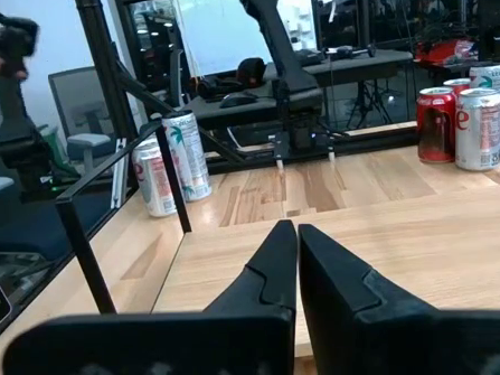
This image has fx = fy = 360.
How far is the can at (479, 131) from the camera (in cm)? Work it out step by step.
True span ≈ 12.6 cm
Opposite edges: (479, 88), (479, 170)
Span in pixels = 170 - 88 = 82 px
Depth = focal length * true span / span in pixels = 360 * 12.6 / 82 = 55.3 cm
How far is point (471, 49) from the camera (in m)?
2.489
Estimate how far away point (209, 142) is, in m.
0.770
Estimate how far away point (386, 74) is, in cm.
109.6
